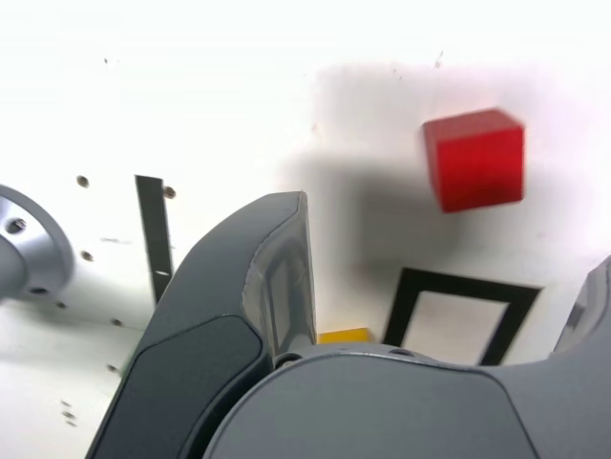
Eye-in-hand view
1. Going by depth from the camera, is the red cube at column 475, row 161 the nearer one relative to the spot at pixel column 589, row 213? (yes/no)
Yes.
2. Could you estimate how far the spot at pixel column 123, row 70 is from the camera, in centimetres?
Approx. 22.1 cm.
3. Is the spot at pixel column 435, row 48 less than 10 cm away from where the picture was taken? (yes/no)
No.
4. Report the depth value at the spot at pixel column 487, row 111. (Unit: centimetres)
Approx. 20.2 cm.
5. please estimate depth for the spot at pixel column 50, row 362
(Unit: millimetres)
Approx. 372 mm.
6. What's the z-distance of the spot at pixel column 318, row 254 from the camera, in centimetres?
Approx. 26.6 cm.
